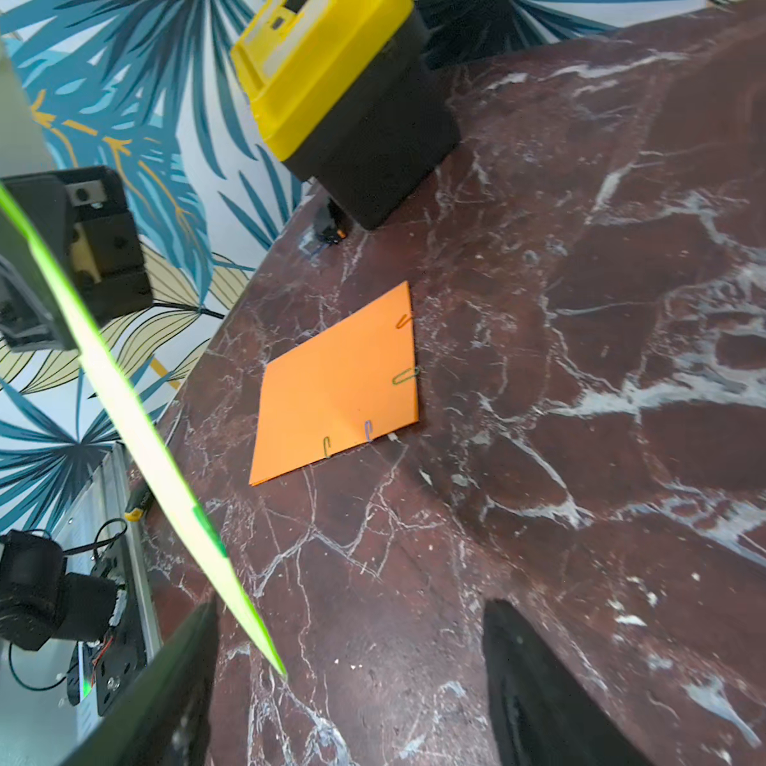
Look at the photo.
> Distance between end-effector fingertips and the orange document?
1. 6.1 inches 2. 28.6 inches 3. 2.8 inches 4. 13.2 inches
4. 13.2 inches
